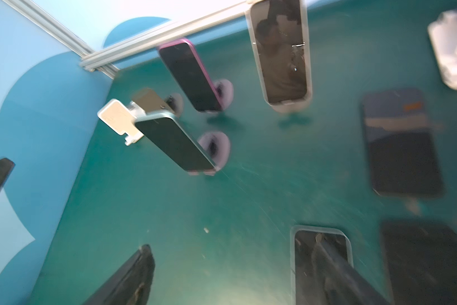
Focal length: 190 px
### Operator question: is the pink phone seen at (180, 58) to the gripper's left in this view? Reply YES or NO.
YES.

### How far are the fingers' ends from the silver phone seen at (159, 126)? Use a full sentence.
The silver phone seen at (159, 126) lies roughly 20 cm from the fingertips.

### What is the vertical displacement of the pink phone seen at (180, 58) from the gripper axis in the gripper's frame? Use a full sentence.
In the gripper frame, the vertical correction needed to align with the pink phone seen at (180, 58) is 7 cm up.

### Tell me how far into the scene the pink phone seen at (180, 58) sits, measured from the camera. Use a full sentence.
In camera coordinates, the pink phone seen at (180, 58) has a depth of 32 cm.

